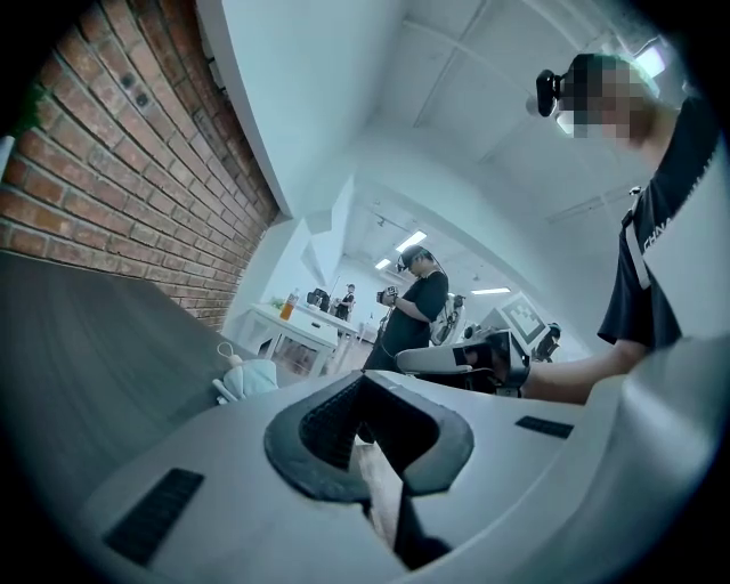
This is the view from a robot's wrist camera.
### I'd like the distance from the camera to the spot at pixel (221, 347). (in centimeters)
I'd say 37.1 centimeters.

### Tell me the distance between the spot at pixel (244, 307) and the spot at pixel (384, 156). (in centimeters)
183.5 centimeters

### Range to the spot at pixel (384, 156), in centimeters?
Its depth is about 147.9 centimeters.

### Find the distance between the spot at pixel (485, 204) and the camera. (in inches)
64.9 inches, roughly.

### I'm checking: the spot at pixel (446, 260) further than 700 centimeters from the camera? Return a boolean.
False

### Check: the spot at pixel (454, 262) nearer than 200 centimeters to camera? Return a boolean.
False

